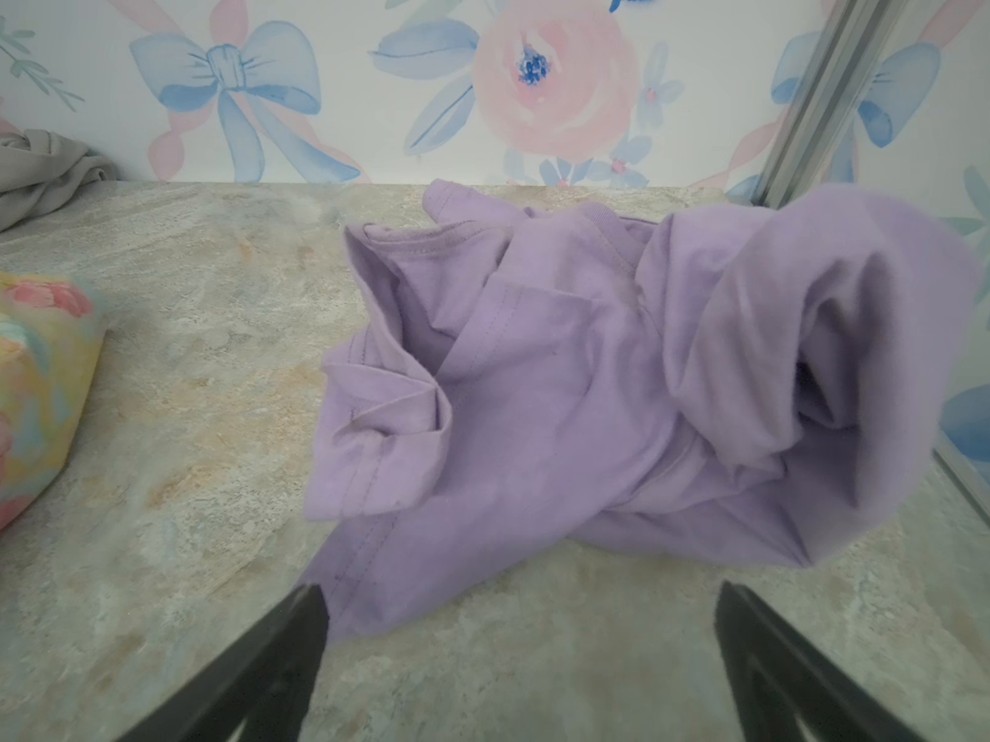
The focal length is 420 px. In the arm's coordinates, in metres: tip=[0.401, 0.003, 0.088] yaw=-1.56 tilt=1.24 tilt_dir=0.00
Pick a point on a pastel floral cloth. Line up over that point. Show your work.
Pastel floral cloth: at (31, 320)
Going straight down, the gripper lands at: (510, 681)
Offset right in the picture: about -0.223 m
Offset up in the picture: about 0.120 m
Picture right, in the arm's axes = (cos(yaw), sin(yaw)) = (cos(-1.56), sin(-1.56)) = (0.011, -1.000)
Picture up, in the arm's axes = (-sin(yaw), cos(yaw)) = (1.000, 0.011)
Move = offset right * picture right + offset up * picture up = -0.223 * (0.011, -1.000) + 0.120 * (1.000, 0.011) = (0.118, 0.224) m
Target = tip + move = (0.401, 0.003) + (0.118, 0.224) = (0.519, 0.227) m
Length of the move = sqrt(0.118^2 + 0.224^2) = 0.253 m
Lined up already (within 0.02 m)? 0.253 >= 0.02, so no
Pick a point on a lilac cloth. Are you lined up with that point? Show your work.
Lilac cloth: at (629, 384)
Going straight down, the gripper lands at: (510, 681)
Offset right in the picture: about 0.050 m
Offset up in the picture: about 0.093 m
Picture right, in the arm's axes = (cos(yaw), sin(yaw)) = (cos(-1.56), sin(-1.56)) = (0.011, -1.000)
Picture up, in the arm's axes = (-sin(yaw), cos(yaw)) = (1.000, 0.011)
Move = offset right * picture right + offset up * picture up = 0.050 * (0.011, -1.000) + 0.093 * (1.000, 0.011) = (0.094, -0.049) m
Target = tip + move = (0.401, 0.003) + (0.094, -0.049) = (0.495, -0.046) m
Length of the move = sqrt(0.094^2 + (-0.049)^2) = 0.106 m
Lined up (within 0.02 m)? 0.106 >= 0.02, so no
